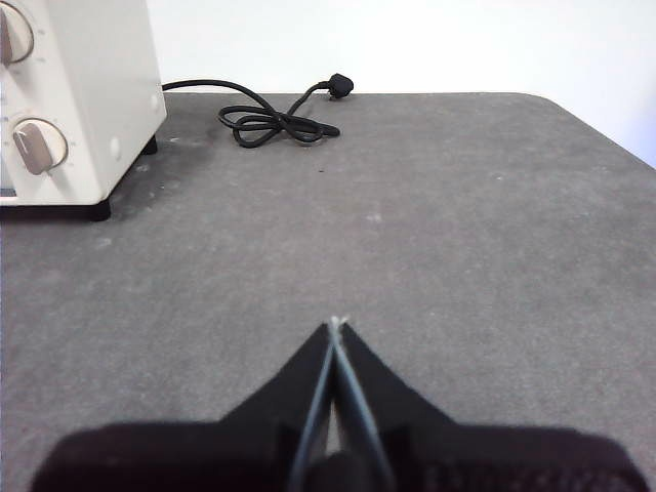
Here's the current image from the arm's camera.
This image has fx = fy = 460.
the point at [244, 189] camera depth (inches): 17.9
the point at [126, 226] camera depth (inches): 15.3
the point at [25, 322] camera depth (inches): 11.5
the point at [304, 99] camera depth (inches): 26.3
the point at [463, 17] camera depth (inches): 26.6
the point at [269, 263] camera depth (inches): 13.9
